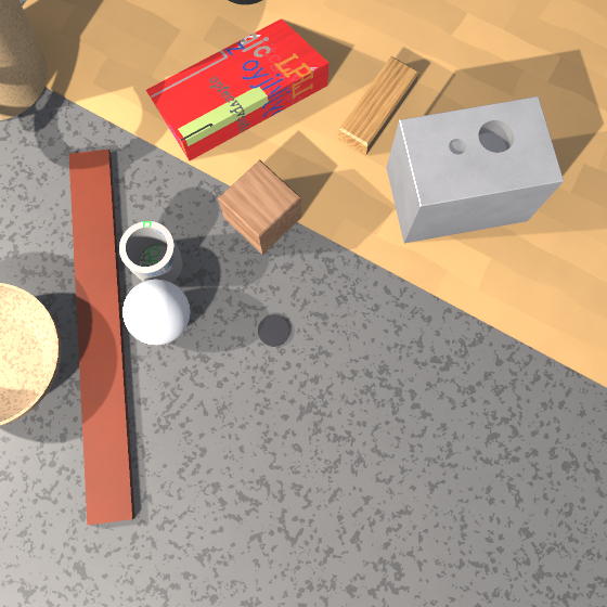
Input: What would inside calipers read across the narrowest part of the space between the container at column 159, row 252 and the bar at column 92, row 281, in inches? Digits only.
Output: 0.4
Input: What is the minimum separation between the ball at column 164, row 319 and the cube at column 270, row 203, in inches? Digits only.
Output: 2.0
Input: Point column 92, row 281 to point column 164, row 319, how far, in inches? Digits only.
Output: 2.6
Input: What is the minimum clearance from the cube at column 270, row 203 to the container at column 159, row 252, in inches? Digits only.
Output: 1.3
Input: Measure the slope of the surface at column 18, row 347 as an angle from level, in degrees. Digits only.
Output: 0
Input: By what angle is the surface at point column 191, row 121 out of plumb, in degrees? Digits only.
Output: 67
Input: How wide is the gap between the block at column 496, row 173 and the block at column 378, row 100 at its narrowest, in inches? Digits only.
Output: 0.6
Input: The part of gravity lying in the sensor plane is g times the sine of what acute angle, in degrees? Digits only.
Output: 14
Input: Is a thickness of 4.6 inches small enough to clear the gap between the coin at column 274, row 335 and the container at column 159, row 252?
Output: Nope
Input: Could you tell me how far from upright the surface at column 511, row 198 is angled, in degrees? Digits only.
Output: 0
